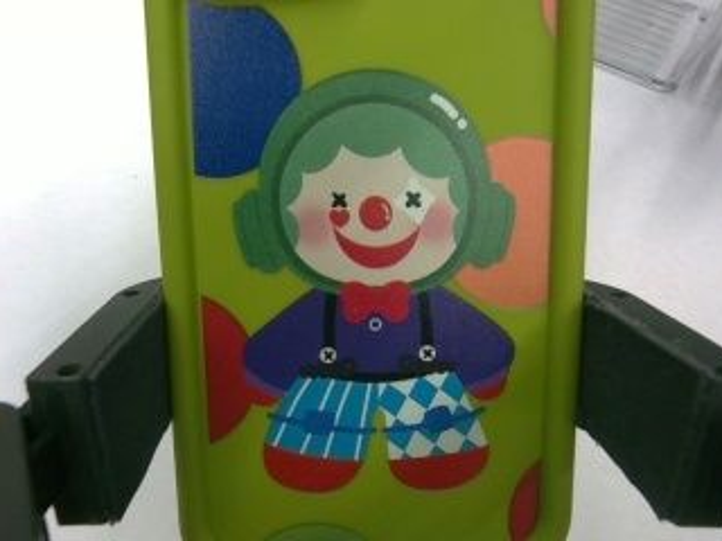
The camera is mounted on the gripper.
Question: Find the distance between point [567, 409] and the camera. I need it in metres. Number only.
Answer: 0.083

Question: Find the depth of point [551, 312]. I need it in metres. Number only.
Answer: 0.080

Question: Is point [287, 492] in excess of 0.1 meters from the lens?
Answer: No.

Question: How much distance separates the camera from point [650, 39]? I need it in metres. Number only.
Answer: 0.295

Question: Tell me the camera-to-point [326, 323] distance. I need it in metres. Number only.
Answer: 0.078

